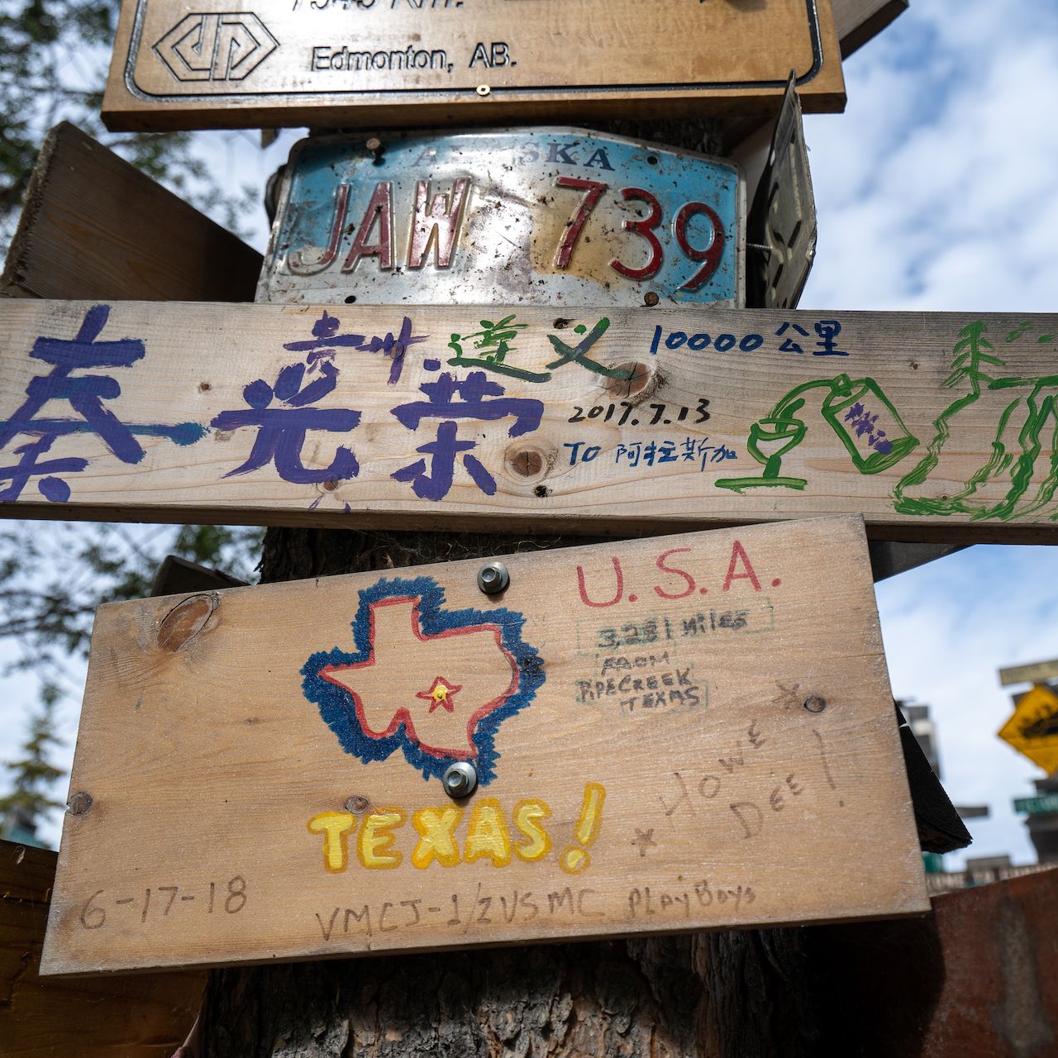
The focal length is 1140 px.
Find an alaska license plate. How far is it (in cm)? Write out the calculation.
Position in the image: (507, 219)
Edges: (278, 219), (741, 224)
Apparent span = √((741 - 278)² + (224 - 219)²) = 463 px
Actual span ≈ 31.3 cm
Depth = focal length × actual span / apparent span = 1140 × 31.3 / 463 = 77.1 cm
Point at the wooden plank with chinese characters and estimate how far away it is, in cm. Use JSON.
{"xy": [583, 424], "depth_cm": 64.2}
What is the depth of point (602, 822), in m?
0.532
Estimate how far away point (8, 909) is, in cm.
60.6
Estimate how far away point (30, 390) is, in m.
0.665
